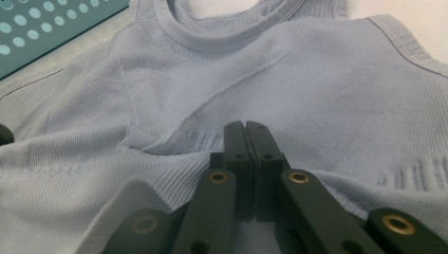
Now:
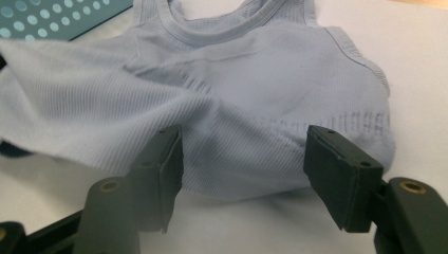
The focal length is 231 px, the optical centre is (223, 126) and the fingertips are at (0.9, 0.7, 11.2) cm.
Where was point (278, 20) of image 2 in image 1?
[301, 18]
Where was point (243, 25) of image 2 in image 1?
[259, 26]
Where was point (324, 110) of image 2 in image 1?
[387, 157]
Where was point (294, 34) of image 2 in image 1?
[325, 31]
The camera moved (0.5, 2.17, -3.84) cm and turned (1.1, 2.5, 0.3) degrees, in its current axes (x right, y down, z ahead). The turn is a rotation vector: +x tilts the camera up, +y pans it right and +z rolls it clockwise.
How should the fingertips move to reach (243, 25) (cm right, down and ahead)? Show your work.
Same point in image 1: (259, 26)
Lens distortion: small
With the camera's turn undone = (259, 26) rotated by (-1.1, -2.5, -0.3) degrees = (248, 32)
Parallax in y = 32 − 25 = 7 px, too small to triangulate
Depth ≈ 23.8 cm
Right of the camera = (x − centre x) × depth / focal length = (243 − 223) × 23.8 / 231 = 2.1 cm
Down from the camera = (y − centre y) × depth / focal length = (25 − 126) × 23.8 / 231 = -10.4 cm
From the fingertips = (right, down, depth) − fingertips = (2.1, -10.4, 23.8) − (0.9, 0.7, 11.2) = (1.2, -11.1, 12.6) cm
Between the fingers? no
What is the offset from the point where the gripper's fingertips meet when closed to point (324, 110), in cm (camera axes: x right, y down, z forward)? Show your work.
Same point in image 1: (387, 157)
Lens distortion: small
With the camera's turn undone = (387, 157) rotated by (-1.1, -2.5, -0.3) degrees = (373, 160)
Parallax in y = 160 − 110 = 50 px
Pixels from centre = 160 − 126 = 34 px
Depth = (focal length × move down − pixels from centre × move ahead) / parallax = (231 × 2.17 − 34 × (-3.84)) / 50 = (501.27 − (-130.56)) / 50 = 631.83 / 50 = 12.6 cm
Right of the camera = (x − centre x) × depth / focal length = (324 − 223) × 12.6 / 231 = 5.5 cm
Down from the camera = (y − centre y) × depth / focal length = (110 − 126) × 12.6 / 231 = -0.9 cm
From the fingertips = (right, down, depth) − fingertips = (5.5, -0.9, 12.6) − (0.9, 0.7, 11.2) = (4.6, -1.6, 1.4) cm
Between the fingers? no
